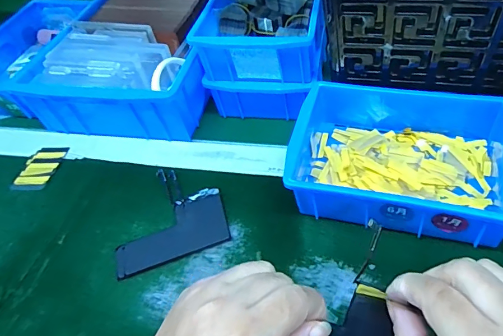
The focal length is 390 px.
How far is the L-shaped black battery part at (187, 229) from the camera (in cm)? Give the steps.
Edges: (115, 254), (225, 213)
Real size ≈ 11.7 cm
Size in pixels = sqrt((225 - 115)^2 + (254 - 213)^2) = 117 px
Distance from the camera = focal length * real size / size in pixels = 390 * 11.7 / 117 = 39.0 cm
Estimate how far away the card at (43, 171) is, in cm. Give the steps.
Edges: (11, 187), (68, 148)
Real size ≈ 7.9 cm
Size in pixels = sqrt((68 - 11)^2 + (187 - 148)^2) = 69 px
Distance from the camera = focal length * real size / size in pixels = 390 * 7.9 / 69 = 44.7 cm
